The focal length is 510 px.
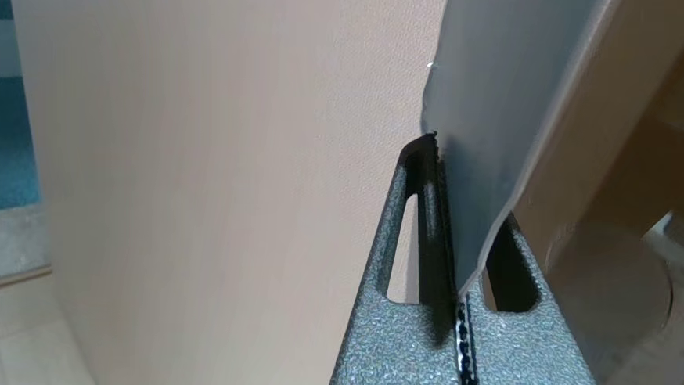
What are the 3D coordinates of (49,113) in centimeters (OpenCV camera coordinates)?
(-41.8, -11.4, 76.3)

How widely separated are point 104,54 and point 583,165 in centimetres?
47.5

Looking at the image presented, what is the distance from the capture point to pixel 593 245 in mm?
137

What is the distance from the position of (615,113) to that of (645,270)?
0.139 ft

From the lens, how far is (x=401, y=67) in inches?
7.63

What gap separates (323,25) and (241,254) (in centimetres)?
18.3

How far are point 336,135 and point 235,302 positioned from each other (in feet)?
0.629

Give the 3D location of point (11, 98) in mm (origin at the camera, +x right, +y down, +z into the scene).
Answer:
(-1018, -292, 1652)

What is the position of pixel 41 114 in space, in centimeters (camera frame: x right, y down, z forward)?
(-45.9, -12.1, 81.9)

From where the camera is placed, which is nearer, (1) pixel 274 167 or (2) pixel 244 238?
(1) pixel 274 167

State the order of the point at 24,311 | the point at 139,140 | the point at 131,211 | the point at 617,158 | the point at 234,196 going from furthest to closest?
1. the point at 24,311
2. the point at 131,211
3. the point at 139,140
4. the point at 234,196
5. the point at 617,158

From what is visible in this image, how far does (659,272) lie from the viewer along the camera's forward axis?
123 millimetres

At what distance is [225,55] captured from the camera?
12.01 inches

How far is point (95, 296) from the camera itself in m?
0.803

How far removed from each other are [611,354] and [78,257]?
84.9 cm

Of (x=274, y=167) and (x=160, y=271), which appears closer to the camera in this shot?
(x=274, y=167)

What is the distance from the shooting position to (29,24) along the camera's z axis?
29.83 inches

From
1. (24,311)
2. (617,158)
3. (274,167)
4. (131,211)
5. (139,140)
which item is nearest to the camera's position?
(617,158)

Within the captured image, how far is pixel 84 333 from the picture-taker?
96.4cm

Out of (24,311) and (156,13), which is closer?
(156,13)

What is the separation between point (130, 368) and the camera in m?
0.723

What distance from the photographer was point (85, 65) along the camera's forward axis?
0.554 m

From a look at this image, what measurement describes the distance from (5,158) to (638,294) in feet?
5.366
